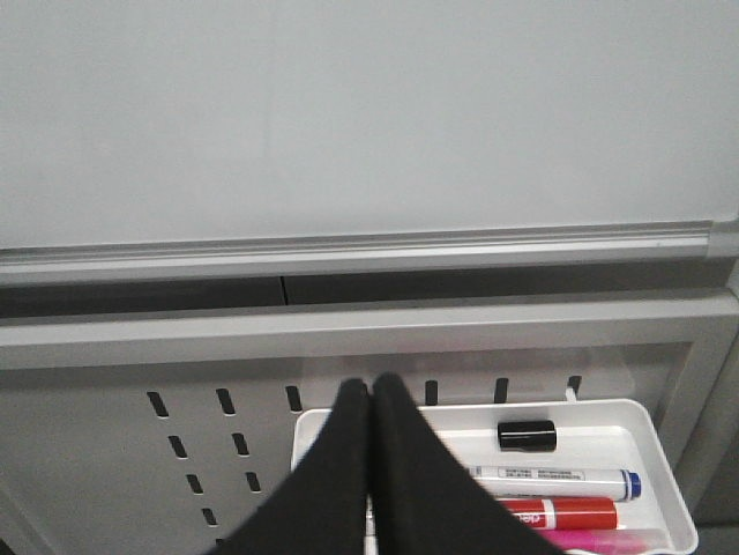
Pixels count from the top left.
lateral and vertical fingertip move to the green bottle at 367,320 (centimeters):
no green bottle visible
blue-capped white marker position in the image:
554,476
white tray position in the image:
663,463
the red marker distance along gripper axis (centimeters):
12
